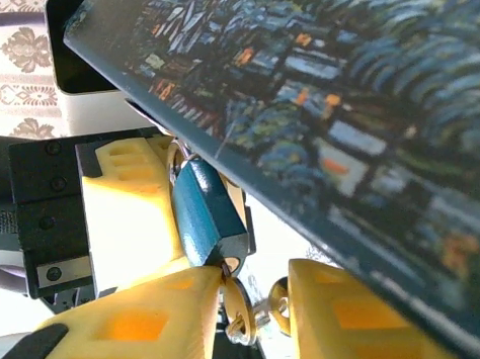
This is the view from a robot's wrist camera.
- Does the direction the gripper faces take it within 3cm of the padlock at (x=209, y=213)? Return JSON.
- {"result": true}
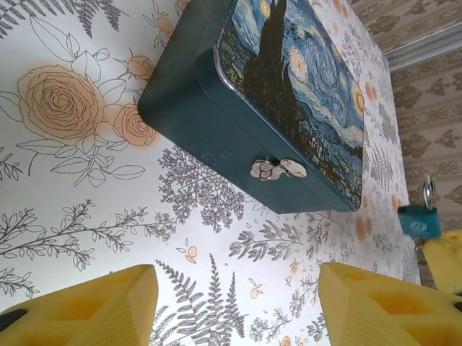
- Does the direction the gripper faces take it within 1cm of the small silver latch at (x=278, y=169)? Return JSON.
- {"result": false}
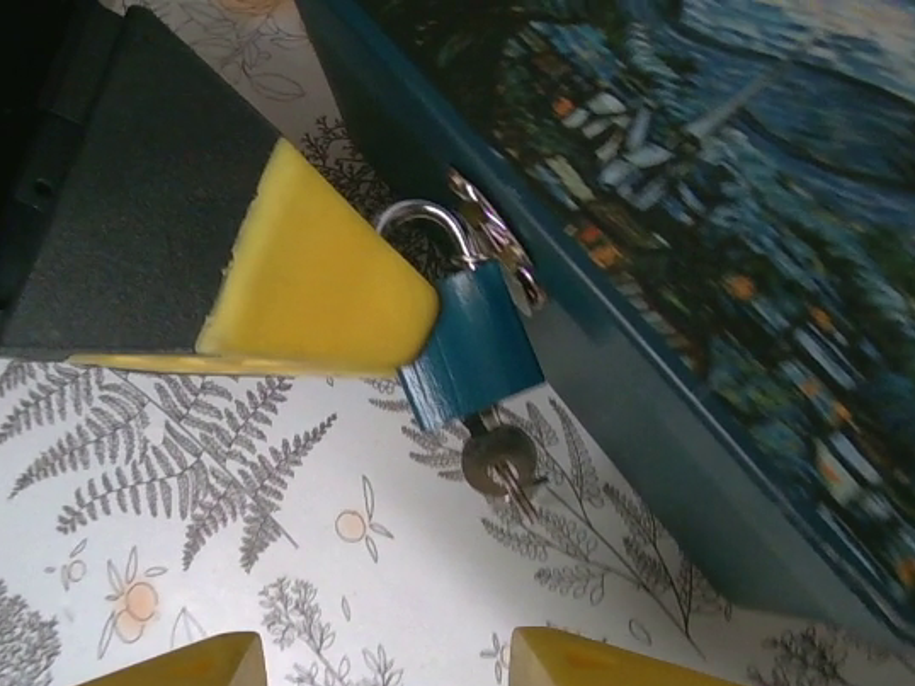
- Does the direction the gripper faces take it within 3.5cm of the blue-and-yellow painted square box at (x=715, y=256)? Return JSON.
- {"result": false}
